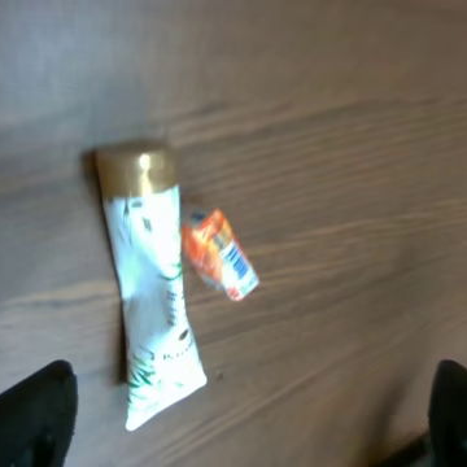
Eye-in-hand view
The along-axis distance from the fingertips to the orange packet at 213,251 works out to 18.8 cm.
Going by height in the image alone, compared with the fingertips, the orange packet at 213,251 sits higher.
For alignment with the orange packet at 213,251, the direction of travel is left.
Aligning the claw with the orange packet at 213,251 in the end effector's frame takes 2.2 cm to the left and 6.7 cm down.
